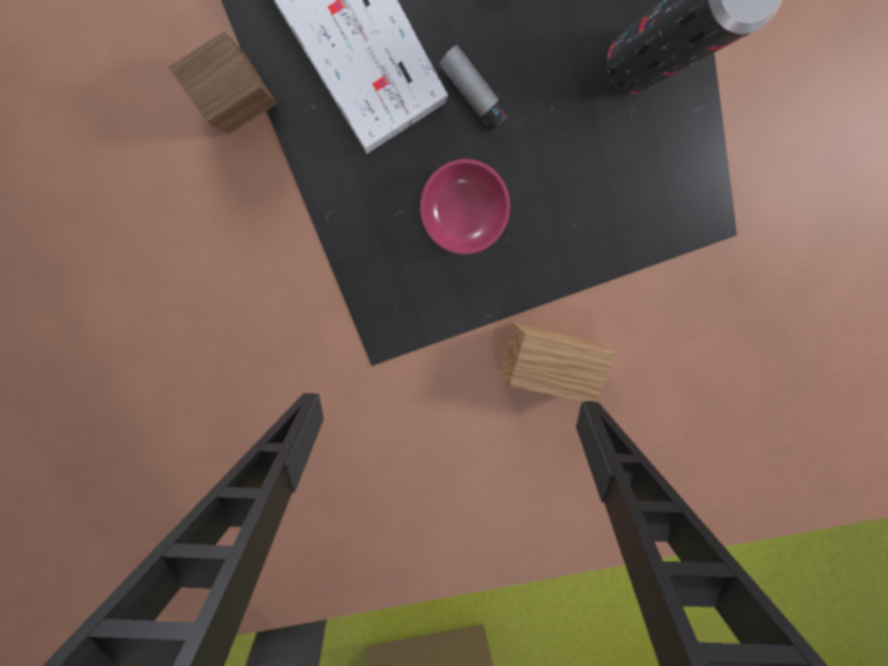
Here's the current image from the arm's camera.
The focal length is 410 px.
* **sideways and up-down gripper shift to the battery:** Right: 0.6 inches and up: 3.2 inches
* **required vertical gripper shift to the block at pixel (222, 84), wrist frame:** Up: 3.3 inches
* **lateral move to align with the block at pixel (222, 84):** Left: 6.9 inches
